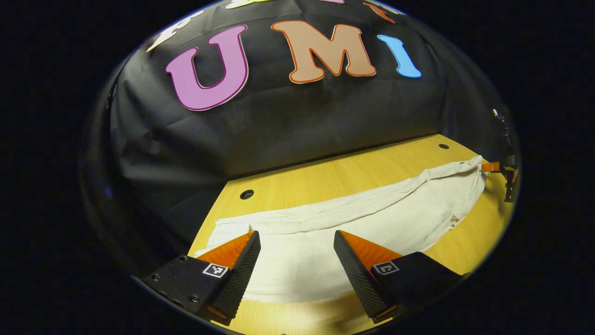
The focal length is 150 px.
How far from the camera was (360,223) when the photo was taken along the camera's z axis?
0.923ft

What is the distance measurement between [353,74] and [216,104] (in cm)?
45.5

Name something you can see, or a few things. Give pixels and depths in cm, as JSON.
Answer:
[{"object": "wooden table", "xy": [372, 163], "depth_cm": 48.7}, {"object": "white trousers", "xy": [353, 223], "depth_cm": 28.6}]

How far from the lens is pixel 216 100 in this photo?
1.179 feet

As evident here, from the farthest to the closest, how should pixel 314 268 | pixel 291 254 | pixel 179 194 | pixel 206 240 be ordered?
pixel 179 194 > pixel 206 240 > pixel 291 254 > pixel 314 268

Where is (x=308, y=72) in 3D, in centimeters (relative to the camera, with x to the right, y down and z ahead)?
(3.4, -32.9, 35.4)

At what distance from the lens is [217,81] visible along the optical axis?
0.32 meters

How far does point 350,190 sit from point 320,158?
0.735 ft

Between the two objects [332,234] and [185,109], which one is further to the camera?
[185,109]

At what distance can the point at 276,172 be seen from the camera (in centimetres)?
59.5

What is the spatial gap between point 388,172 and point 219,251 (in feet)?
1.59

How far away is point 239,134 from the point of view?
456mm

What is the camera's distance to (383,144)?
1.822ft

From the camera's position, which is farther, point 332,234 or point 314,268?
point 332,234

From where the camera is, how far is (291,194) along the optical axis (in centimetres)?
44.4

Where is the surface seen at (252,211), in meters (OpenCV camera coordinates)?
(-0.134, 0.138, 0.410)

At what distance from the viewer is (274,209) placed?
399 millimetres

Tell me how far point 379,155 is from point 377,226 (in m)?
0.36
